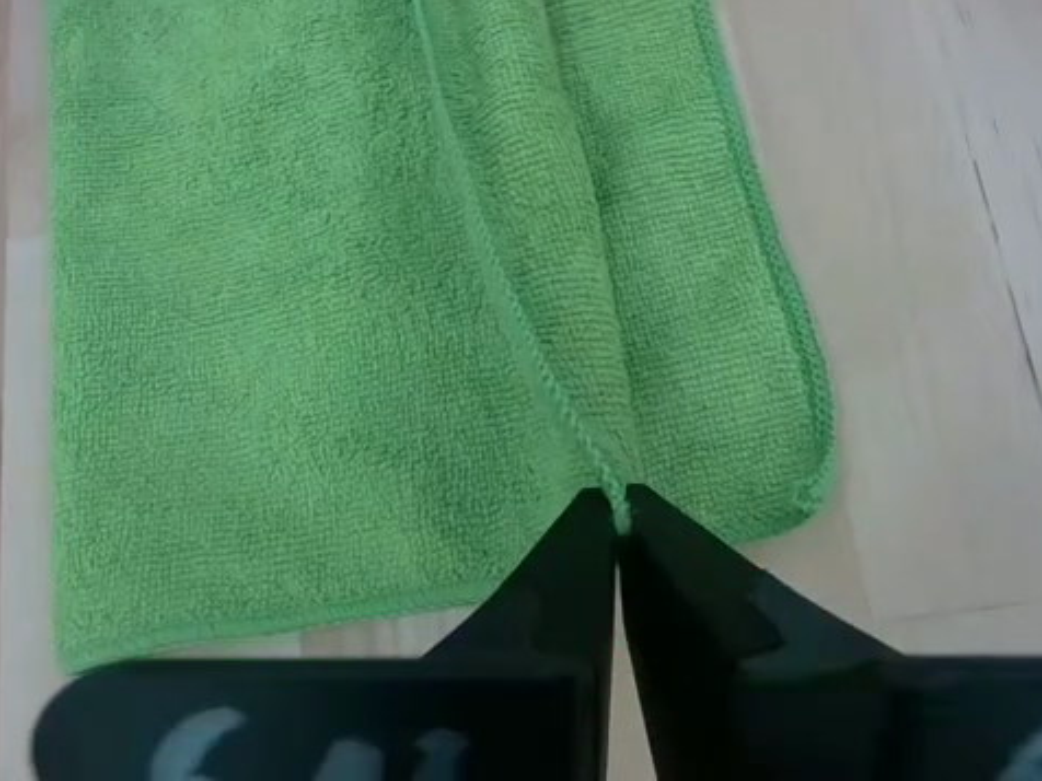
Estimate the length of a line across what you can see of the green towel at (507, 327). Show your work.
Actual span ≈ 20.5 cm
Edges: (55, 331), (811, 325)
Apparent span = √((811 - 55)² + (331 - 325)²) = 756 px
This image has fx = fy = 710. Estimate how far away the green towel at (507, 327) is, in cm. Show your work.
Distance from the camera = focal length · actual span / apparent span = 710 · 20.5 / 756 = 19.3 cm
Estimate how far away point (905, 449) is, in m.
0.160
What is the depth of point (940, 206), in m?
0.169
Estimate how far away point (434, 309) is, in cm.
18.1
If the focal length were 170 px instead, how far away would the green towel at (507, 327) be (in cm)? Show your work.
Distance from the camera = focal length · actual span / apparent span = 170 · 20.5 / 756 = 4.6 cm
